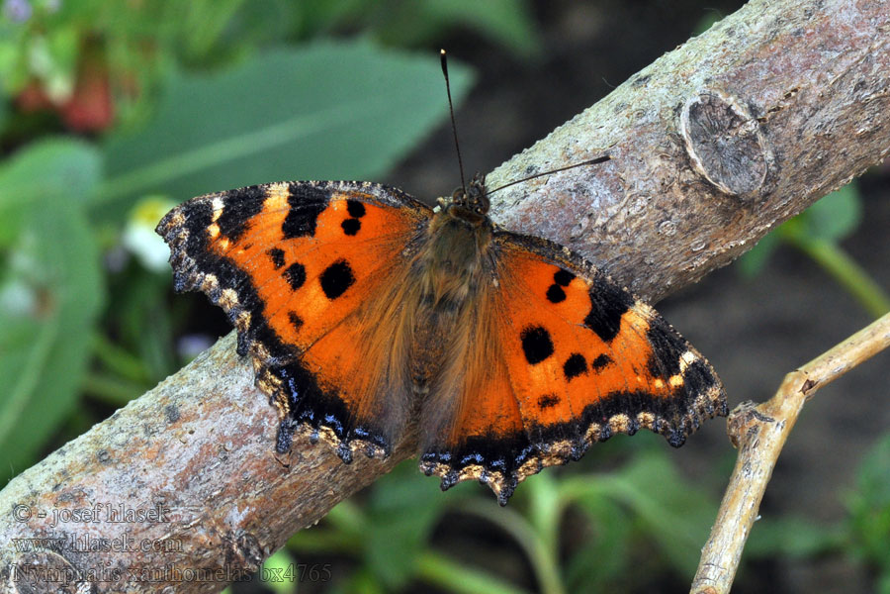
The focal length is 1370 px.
Q1. Depth to the butterfly located at (433,329), please. In centimetres, please. Digits only.
A1. 13.5

Q2. What's the distance between the knot on branch located at (724,143) and the surface at (203,445) in centimetres? Digits only.
A2. 5.1

Q3. Let me know the depth of the knot on branch located at (724,143). In centimetres, please. Digits only.
A3. 11.6

